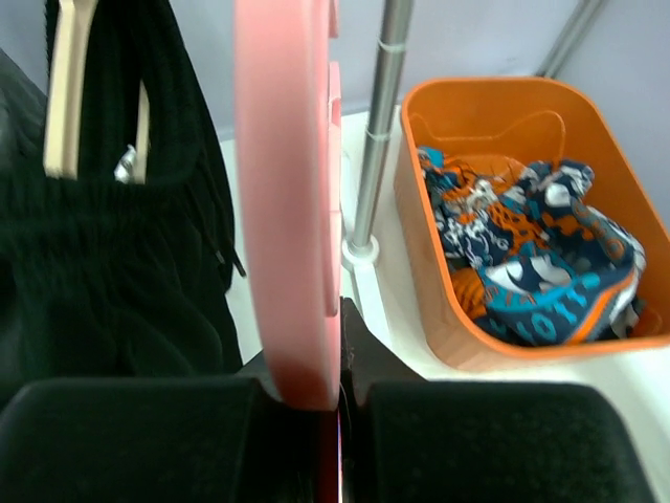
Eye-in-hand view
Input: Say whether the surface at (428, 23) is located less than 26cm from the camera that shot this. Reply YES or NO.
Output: NO.
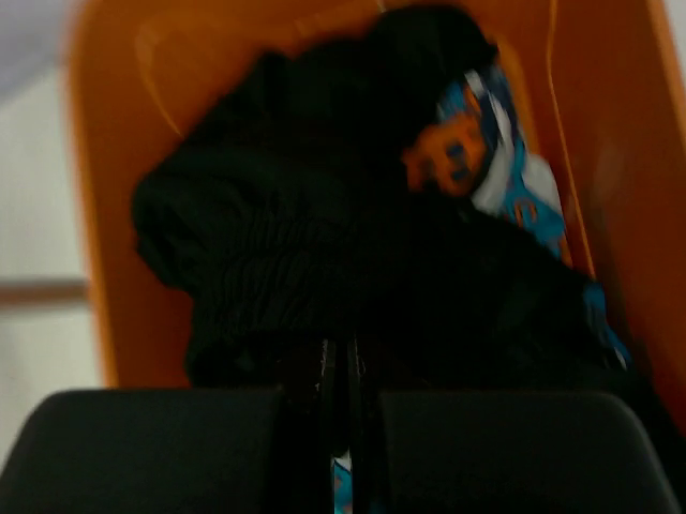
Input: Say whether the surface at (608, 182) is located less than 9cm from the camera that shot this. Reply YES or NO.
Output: NO.
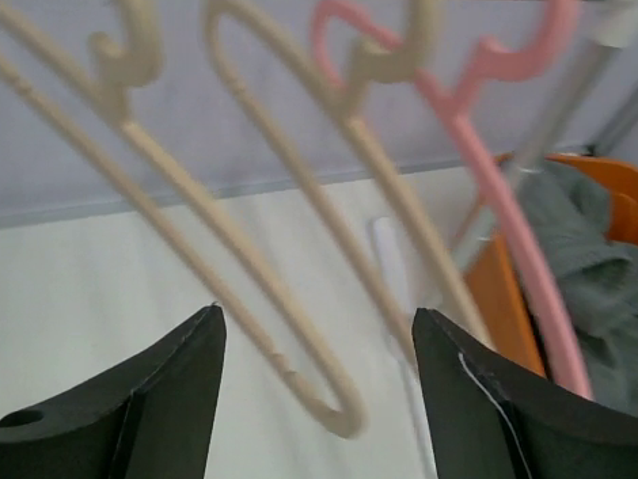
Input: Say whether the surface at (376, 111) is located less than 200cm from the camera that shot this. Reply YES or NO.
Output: YES.
